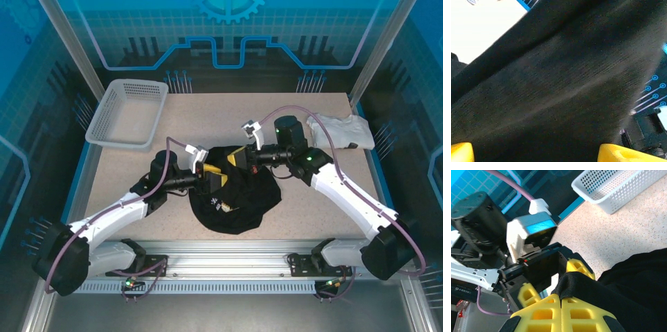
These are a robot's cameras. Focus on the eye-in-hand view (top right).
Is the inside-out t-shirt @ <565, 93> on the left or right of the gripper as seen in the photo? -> Right.
